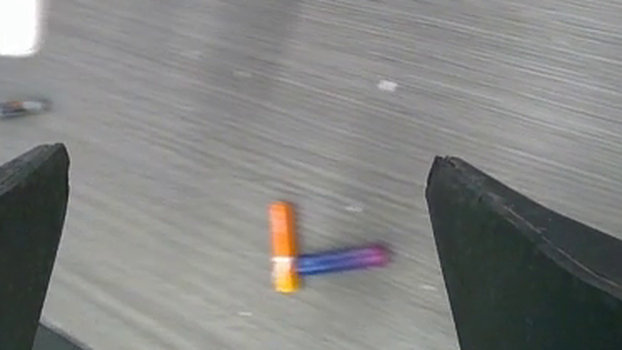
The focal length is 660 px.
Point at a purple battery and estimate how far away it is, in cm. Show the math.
Position in the image: (372, 255)
Edge pixels: (297, 266), (388, 254)
Apparent span = sqrt((388 - 297)**2 + (266 - 254)**2) = 92 px
True span ~ 4.4 cm
Distance from the camera = focal length * true span / apparent span = 660 * 4.4 / 92 = 31.6 cm
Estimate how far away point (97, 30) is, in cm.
40.1
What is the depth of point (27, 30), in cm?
18.9
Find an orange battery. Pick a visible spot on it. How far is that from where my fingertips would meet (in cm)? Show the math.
Where the fingertips would meet: pixel (245, 166), depth ~ 14.9 cm
Orange battery: pixel (282, 214), depth ~ 32.2 cm
Forward = object depth - fingertip depth = 32.2 - 14.9 = 17.3 cm
Right of the fingertips ~ 1.5 cm
Down from the fingertips ~ 4.4 cm
Total distance = sqrt(forward**2 + right**2 + down**2) = sqrt(17.3**2 + 1.5**2 + 4.4**2) = 17.9 cm
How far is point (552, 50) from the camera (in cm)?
29.5
